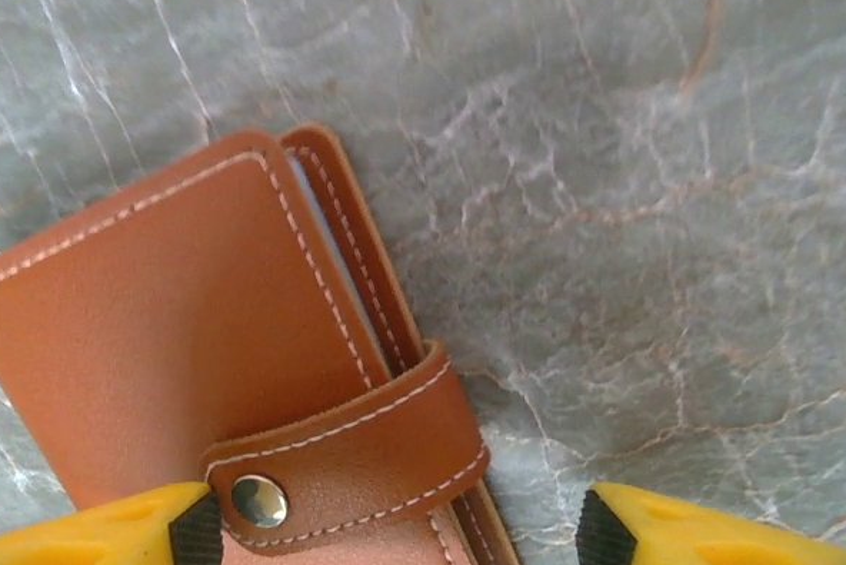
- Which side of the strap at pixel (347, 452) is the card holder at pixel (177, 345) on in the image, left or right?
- left
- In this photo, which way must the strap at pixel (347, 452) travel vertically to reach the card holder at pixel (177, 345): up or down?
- up
